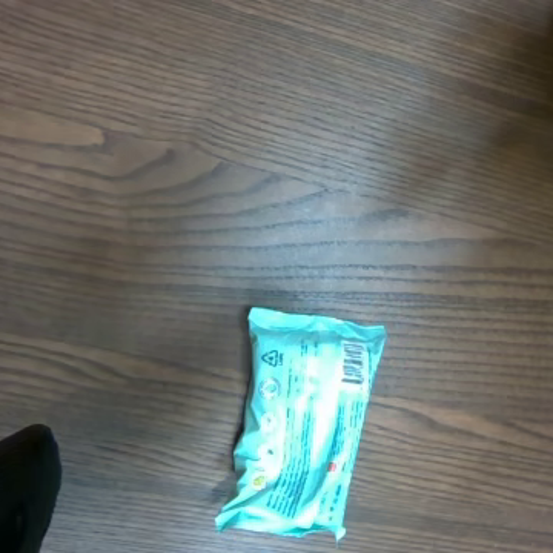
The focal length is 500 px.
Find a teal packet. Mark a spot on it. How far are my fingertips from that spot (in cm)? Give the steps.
Where the fingertips would meet: pixel (308, 454), depth ≈ 9.5 cm
Teal packet: pixel (315, 352), depth ≈ 28.7 cm
Forward = object depth − fingertip depth = 28.7 − 9.5 = 19.2 cm
Right of the fingertips ≈ 0.2 cm
Down from the fingertips ≈ 0.9 cm
Straight-line distance = √(forward² + right² + down²) = √(19.2² + 0.2² + 0.9²) = 19.2 cm
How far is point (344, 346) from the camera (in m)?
0.290
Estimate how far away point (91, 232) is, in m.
0.283
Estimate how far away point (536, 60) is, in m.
0.331
